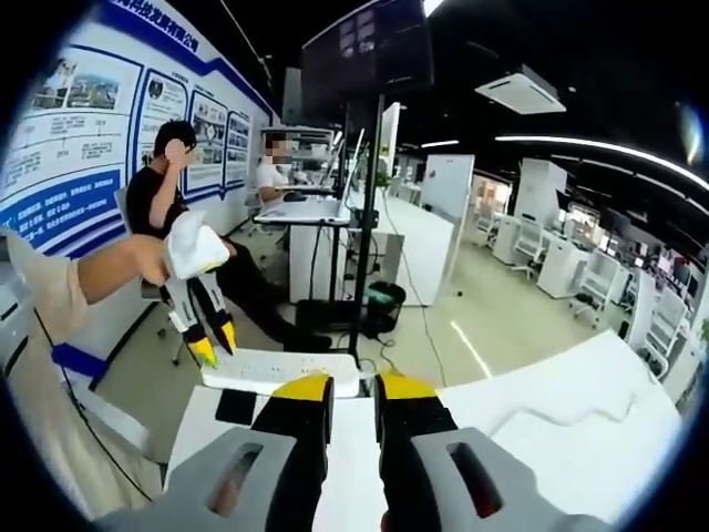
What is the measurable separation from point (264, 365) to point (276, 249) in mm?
2782

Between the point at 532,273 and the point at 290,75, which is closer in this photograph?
the point at 290,75

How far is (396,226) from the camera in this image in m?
1.68

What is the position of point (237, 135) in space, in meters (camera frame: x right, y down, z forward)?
(-1.788, -2.074, 2.844)

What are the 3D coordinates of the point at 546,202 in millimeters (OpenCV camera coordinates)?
(4249, -1495, 3666)

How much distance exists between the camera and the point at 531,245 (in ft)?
8.80

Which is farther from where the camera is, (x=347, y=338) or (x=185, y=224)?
(x=347, y=338)

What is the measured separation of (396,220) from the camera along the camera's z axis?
1.66 metres

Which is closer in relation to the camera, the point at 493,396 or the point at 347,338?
the point at 493,396

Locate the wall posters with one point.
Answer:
[78, 122]

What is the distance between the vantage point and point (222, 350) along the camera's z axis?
1.003ft

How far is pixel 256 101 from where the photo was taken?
10.527ft

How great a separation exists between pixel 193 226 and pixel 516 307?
273.7 cm

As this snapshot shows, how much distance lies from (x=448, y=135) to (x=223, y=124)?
4356mm

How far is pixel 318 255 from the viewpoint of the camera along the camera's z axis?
1678mm

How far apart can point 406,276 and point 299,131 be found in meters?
3.76

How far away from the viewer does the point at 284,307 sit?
1797mm

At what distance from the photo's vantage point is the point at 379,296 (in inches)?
58.49
